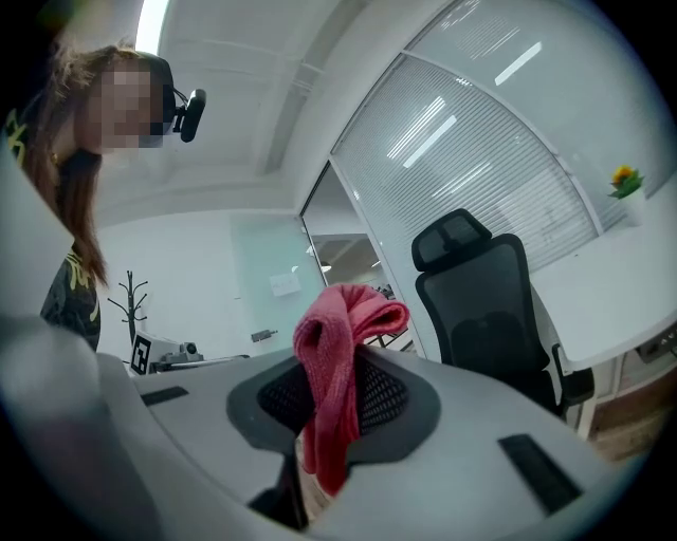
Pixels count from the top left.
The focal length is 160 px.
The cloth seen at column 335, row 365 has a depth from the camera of 0.09m.
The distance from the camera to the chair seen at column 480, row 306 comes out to 0.53m.
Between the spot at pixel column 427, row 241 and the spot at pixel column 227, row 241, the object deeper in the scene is the spot at pixel column 227, row 241.
